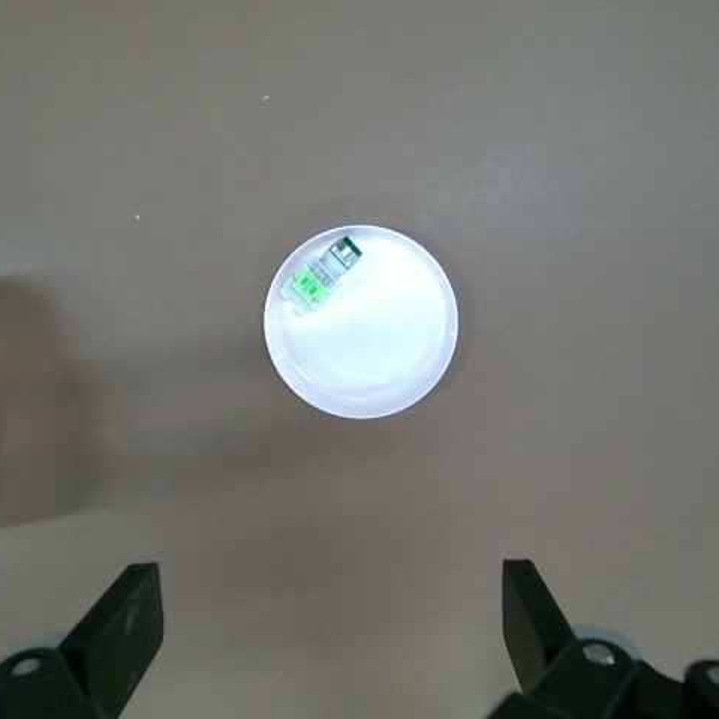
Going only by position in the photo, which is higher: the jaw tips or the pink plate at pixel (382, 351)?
the pink plate at pixel (382, 351)

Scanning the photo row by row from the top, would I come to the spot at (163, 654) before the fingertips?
nope

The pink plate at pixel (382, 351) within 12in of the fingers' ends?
nope

